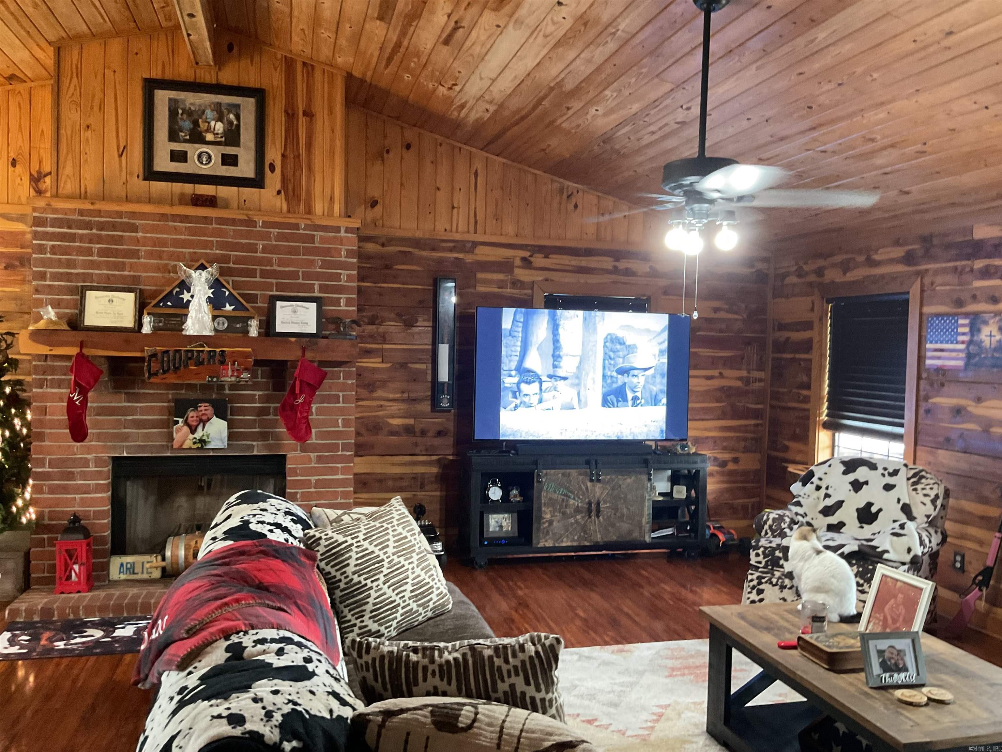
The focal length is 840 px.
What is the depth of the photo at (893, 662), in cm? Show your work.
Opposite edges: (864, 659), (923, 659)
Real span ≈ 19.8 cm
Span in pixels = 923 - 864 = 59 px
Depth = focal length × real span / span in pixels = 840 × 19.8 / 59 = 281.9 cm
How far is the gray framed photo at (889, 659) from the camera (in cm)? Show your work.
Opposite edges: (864, 659), (924, 659)
Real span ≈ 19.9 cm
Span in pixels = 924 - 864 = 60 px
Depth = focal length × real span / span in pixels = 840 × 19.9 / 60 = 278.6 cm
